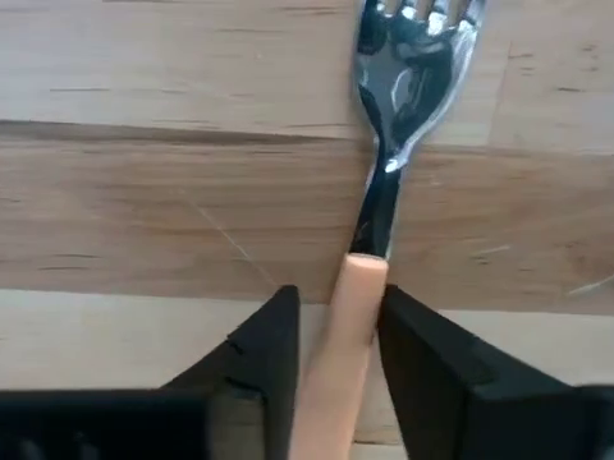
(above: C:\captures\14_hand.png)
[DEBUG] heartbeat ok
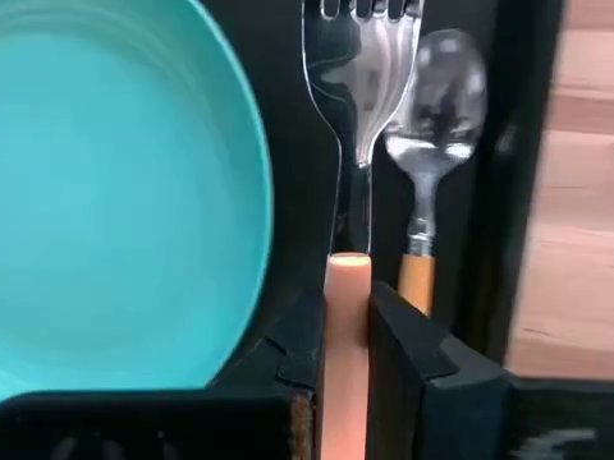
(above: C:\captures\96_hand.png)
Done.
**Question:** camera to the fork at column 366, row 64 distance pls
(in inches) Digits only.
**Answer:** 4.3

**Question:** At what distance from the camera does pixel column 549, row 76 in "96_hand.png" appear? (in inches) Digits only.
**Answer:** 6.9

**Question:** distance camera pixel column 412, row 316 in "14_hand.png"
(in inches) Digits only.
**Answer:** 3.3

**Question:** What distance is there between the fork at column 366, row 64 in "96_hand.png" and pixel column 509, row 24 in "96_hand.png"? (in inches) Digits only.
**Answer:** 4.5

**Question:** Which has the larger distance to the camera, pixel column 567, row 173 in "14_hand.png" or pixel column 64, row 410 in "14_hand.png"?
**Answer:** pixel column 567, row 173 in "14_hand.png"

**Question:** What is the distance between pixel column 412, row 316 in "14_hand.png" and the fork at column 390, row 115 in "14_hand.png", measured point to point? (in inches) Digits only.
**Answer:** 1.7

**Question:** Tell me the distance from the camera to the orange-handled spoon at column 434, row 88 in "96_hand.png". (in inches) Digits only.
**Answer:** 7.2

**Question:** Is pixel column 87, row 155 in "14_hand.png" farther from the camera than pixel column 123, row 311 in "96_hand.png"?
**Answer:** No.

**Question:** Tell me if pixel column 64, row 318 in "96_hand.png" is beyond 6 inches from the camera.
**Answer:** Yes.

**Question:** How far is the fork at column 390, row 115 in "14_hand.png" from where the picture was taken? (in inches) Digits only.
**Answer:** 3.6

